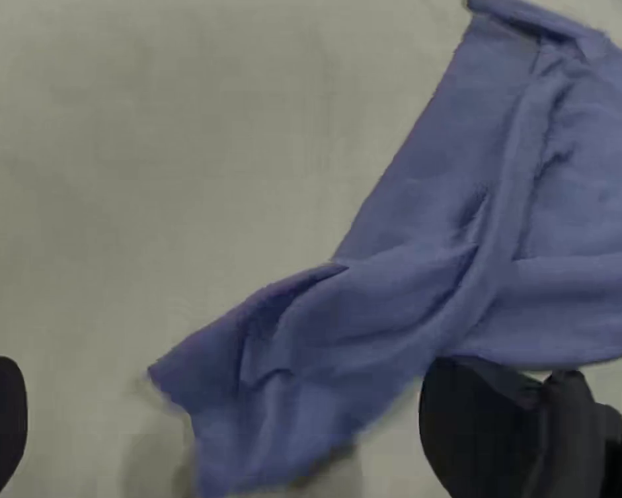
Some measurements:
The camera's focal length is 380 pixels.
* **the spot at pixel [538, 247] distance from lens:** 198 mm
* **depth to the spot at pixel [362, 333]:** 162 mm
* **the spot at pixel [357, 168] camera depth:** 219 mm
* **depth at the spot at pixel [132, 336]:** 153 mm
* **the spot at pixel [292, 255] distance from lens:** 184 mm
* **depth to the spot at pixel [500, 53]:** 310 mm
